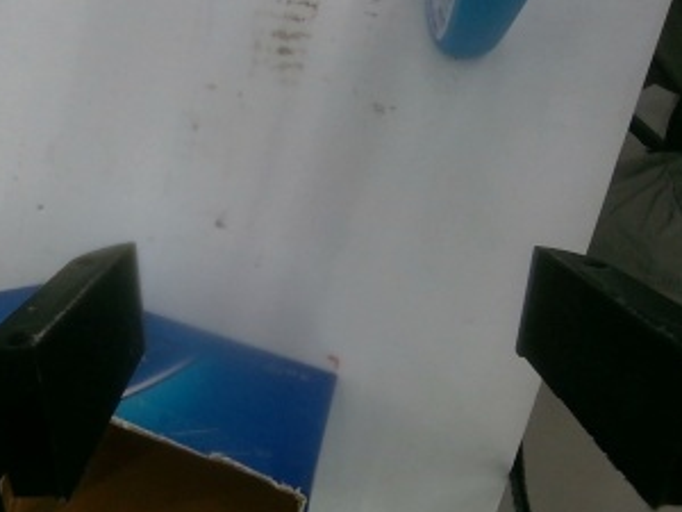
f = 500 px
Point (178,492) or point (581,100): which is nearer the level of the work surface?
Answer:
Point (581,100)
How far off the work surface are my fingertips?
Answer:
9.9 inches
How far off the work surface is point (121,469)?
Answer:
2.6 inches
